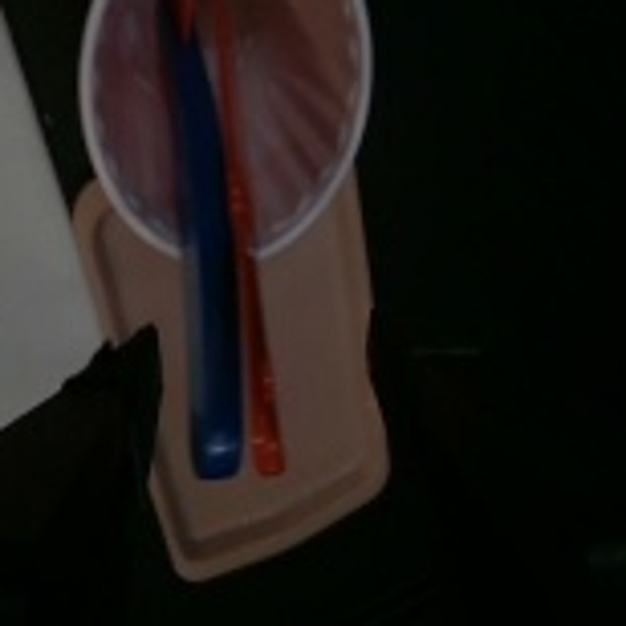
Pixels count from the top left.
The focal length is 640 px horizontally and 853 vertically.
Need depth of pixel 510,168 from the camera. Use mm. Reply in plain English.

Depth: 410mm.

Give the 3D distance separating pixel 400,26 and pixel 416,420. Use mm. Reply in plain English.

Around 260mm, point to point.

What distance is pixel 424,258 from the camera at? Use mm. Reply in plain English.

Roughly 412mm.

